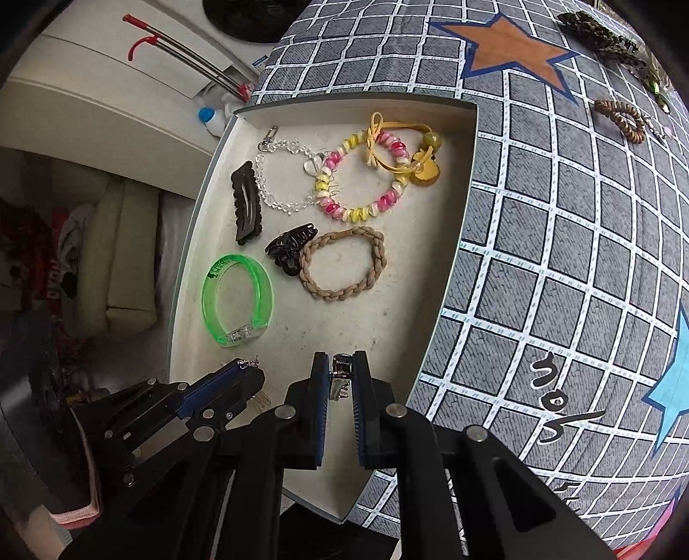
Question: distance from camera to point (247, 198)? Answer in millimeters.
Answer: 214

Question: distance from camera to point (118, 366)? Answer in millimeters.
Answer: 1090

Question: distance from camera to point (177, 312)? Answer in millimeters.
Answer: 218

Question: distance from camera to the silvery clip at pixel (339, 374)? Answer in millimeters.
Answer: 121

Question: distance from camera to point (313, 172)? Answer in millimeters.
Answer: 189

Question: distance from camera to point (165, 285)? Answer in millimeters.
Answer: 1169

